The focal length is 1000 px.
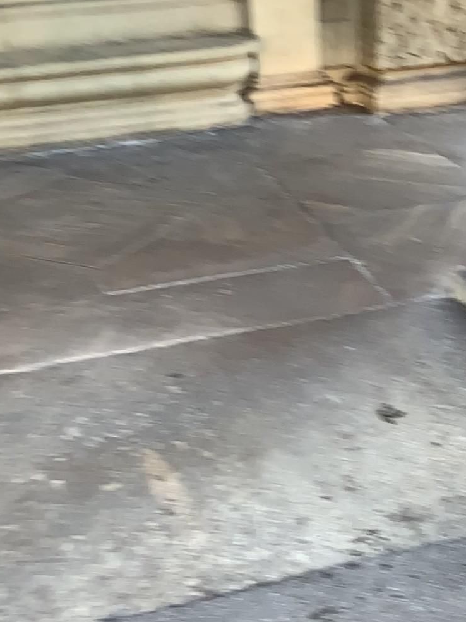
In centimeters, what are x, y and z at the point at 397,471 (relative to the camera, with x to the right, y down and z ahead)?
(44, 43, 266)

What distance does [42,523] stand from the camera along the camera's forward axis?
8.46ft

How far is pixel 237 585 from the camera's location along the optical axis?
2295 mm

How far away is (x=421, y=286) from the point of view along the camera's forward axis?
12.3 feet

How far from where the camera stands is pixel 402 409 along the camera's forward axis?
9.64 ft

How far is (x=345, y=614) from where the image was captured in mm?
2183

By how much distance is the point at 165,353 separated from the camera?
11.2 feet

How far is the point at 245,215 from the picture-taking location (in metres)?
4.57

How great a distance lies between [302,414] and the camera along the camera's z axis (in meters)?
2.97

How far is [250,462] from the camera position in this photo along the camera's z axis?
2758mm
